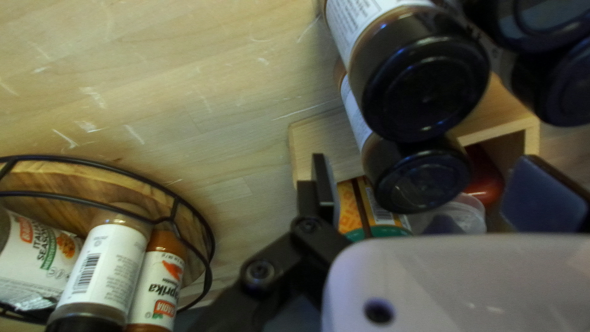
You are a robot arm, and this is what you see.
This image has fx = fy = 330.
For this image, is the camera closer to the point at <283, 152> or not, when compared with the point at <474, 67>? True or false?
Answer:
false
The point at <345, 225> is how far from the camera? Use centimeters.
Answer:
19.5 cm
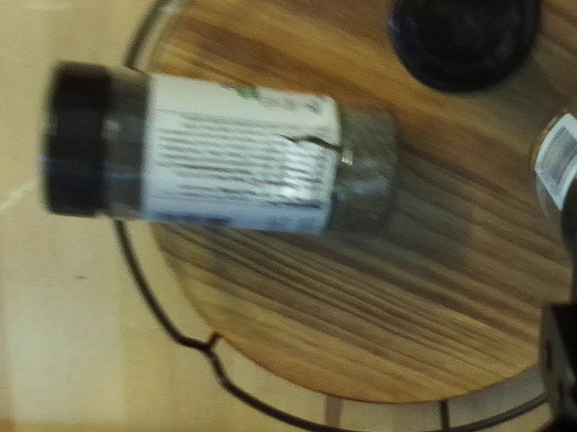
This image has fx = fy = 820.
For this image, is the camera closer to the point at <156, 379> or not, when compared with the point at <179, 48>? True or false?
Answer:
false
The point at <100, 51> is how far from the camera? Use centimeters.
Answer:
38.6 cm
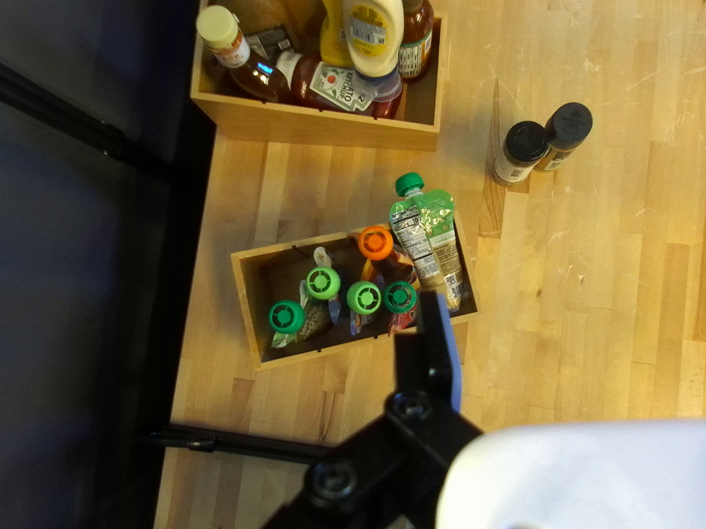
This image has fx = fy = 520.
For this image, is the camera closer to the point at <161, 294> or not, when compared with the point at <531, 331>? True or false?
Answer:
false
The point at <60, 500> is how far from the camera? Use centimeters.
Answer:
72.8 cm
